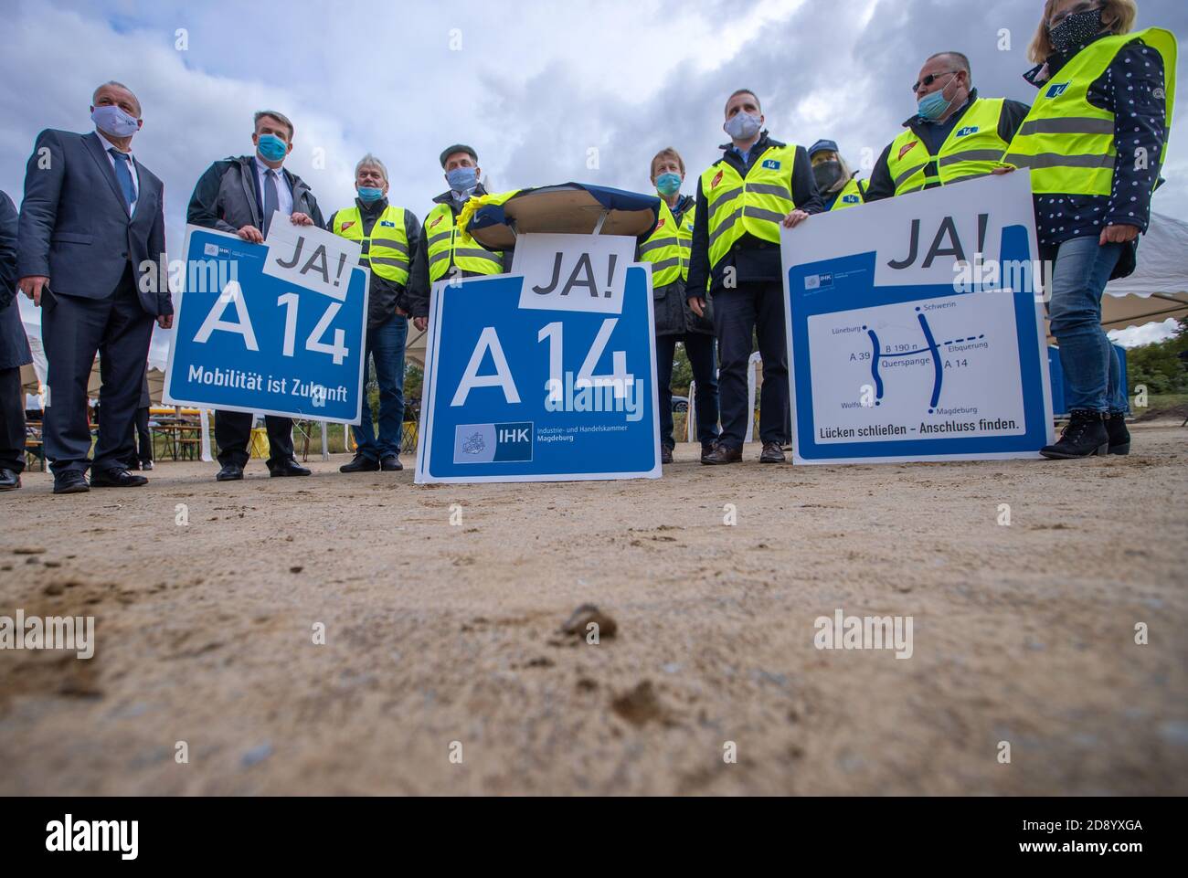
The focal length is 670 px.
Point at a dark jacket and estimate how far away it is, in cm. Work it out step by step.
Position in the image: (1128, 142)
Endpoints: (1113, 276), (1135, 40)
Size in pixels = √((1135 - 1113)² + (276 - 40)²) = 237 px
Physical size ≈ 82.3 cm
Distance from the camera = focal length · physical size / size in pixels = 670 · 82.3 / 237 = 232.7 cm
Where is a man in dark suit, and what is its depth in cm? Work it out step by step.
Position in the image: (95, 281)
Endpoints: (88, 489), (95, 89)
Size in pixels = √((95 - 88)² + (489 - 89)²) = 400 px
Physical size ≈ 169.7 cm
Distance from the camera = focal length · physical size / size in pixels = 670 · 169.7 / 400 = 284.2 cm
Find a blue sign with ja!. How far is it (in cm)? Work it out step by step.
Position in the image: (538, 386)
Endpoints: (424, 386), (654, 388)
Size in pixels = √((654 - 424)² + (388 - 386)²) = 230 px
Physical size ≈ 92.6 cm
Distance from the camera = focal length · physical size / size in pixels = 670 · 92.6 / 230 = 269.7 cm
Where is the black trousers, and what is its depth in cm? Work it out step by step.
Position in the image: (72, 373)
Endpoints: (82, 470), (130, 264)
Size in pixels = √((130 - 82)² + (470 - 264)²) = 212 px
Physical size ≈ 90.0 cm
Distance from the camera = focal length · physical size / size in pixels = 670 · 90.0 / 212 = 284.4 cm
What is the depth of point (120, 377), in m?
2.951
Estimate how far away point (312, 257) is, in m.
3.301
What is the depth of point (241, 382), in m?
3.076
